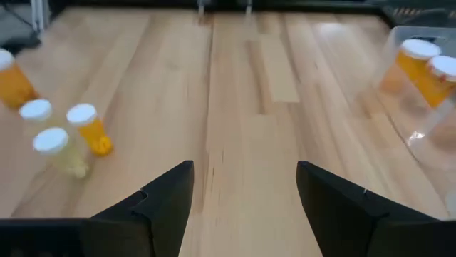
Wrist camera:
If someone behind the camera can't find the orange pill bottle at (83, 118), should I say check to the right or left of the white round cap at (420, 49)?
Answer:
left
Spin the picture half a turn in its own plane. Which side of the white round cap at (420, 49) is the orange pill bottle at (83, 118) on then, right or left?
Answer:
right
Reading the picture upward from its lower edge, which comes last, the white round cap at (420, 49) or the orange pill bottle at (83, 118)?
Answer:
the white round cap
